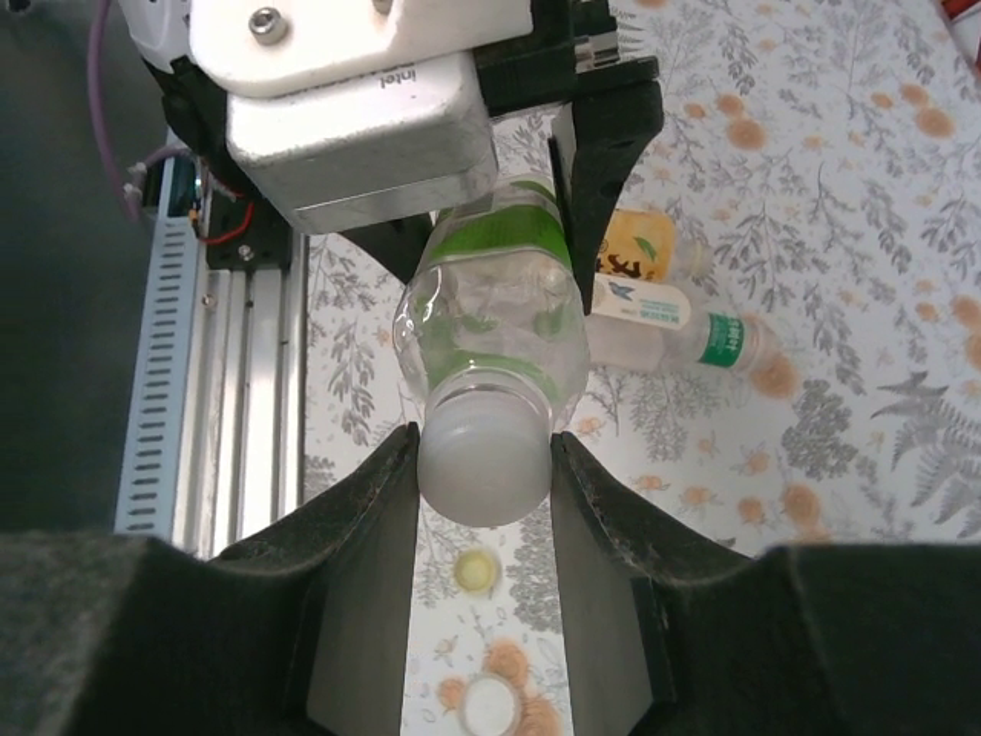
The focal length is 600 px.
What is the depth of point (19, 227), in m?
0.527
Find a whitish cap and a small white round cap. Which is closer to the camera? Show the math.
Whitish cap: pixel (483, 451), depth ≈ 13.7 cm
Small white round cap: pixel (491, 707), depth ≈ 39.3 cm
Compare the depths: 13.7 < 39.3
Answer: whitish cap
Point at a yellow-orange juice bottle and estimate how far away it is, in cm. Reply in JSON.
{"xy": [636, 247], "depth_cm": 47.4}
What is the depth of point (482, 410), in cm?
13.8
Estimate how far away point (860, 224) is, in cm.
56.2
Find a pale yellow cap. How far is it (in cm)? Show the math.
Pixel: (477, 572)
Edge pixels: (476, 549), (476, 594)
Apparent size = 594 − 549 = 45 px
Physical size ≈ 3.0 cm
Depth = focal length × physical size ÷ apparent size = 600 × 3.0 ÷ 45 = 40.0 cm
